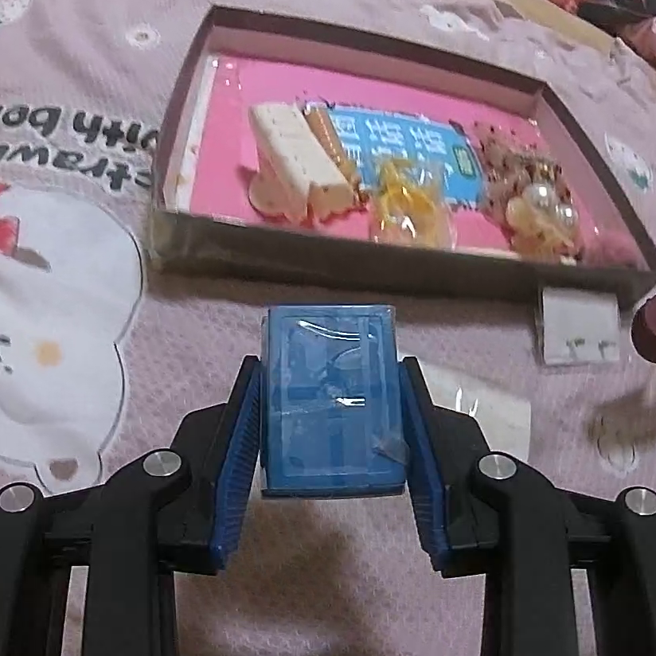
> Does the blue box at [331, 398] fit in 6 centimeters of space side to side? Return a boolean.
True
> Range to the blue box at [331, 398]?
10 centimeters.
